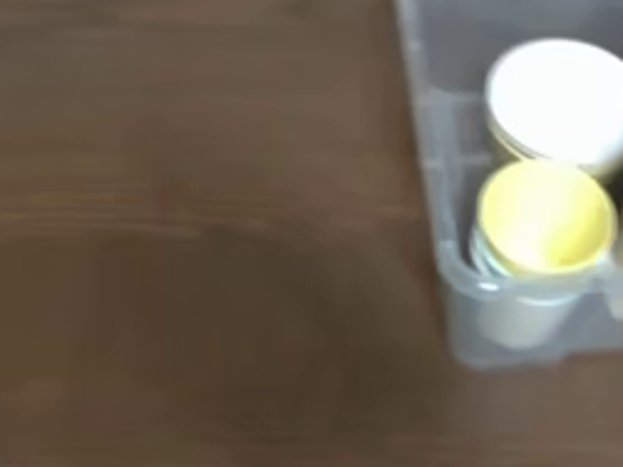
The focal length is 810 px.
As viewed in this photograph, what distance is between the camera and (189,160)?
651 millimetres

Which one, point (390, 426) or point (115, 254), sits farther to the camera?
point (115, 254)

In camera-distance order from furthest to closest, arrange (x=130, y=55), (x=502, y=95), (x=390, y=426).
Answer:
(x=130, y=55) → (x=502, y=95) → (x=390, y=426)

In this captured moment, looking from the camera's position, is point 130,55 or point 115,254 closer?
point 115,254

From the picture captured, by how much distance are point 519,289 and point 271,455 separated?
0.20 meters

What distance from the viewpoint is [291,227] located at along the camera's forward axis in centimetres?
61.0

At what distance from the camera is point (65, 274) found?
0.60 meters

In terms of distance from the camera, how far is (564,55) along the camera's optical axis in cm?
59.8

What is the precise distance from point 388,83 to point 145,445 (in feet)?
1.15

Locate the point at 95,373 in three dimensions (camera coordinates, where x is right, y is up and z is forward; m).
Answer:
(-0.141, -0.091, 0.555)

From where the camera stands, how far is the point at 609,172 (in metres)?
0.56

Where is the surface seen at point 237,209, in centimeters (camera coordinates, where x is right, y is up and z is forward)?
(-5.6, 1.9, 62.2)

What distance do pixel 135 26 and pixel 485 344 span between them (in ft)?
1.45

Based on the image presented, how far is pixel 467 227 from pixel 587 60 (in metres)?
0.16

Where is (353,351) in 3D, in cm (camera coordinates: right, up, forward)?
(2.9, -7.8, 55.2)

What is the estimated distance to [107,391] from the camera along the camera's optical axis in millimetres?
547

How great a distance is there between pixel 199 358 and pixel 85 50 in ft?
1.07

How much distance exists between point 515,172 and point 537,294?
79 mm

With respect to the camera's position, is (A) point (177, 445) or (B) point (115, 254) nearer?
(A) point (177, 445)

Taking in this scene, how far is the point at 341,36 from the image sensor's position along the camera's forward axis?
720mm

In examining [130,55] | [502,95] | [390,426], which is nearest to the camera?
[390,426]

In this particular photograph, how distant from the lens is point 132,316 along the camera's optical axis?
577mm

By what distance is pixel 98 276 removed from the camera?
23.48 inches
